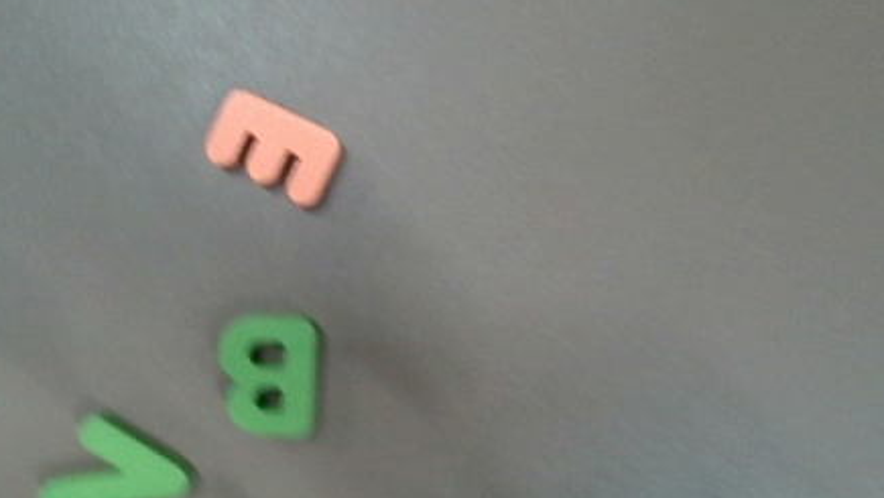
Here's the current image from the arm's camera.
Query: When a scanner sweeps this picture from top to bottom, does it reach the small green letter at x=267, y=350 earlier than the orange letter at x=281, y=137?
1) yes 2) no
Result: 2
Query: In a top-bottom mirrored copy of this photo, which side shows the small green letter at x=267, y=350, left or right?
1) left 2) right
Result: 1
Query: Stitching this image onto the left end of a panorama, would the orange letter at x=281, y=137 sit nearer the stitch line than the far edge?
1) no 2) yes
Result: 1
